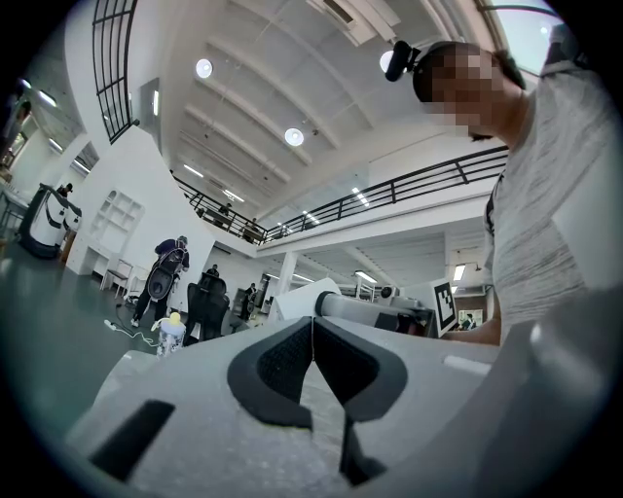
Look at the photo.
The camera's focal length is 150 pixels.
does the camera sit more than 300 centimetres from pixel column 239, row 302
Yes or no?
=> yes
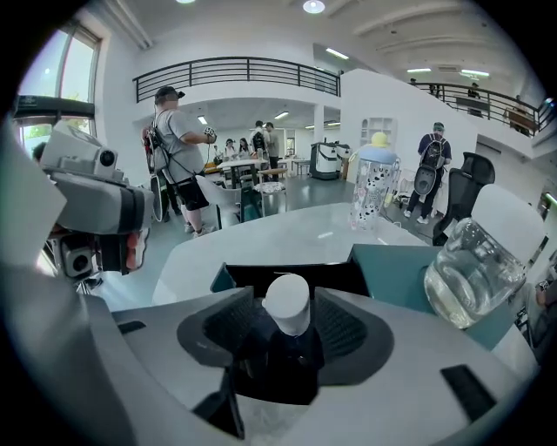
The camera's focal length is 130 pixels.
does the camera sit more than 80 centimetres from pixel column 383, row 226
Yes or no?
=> no
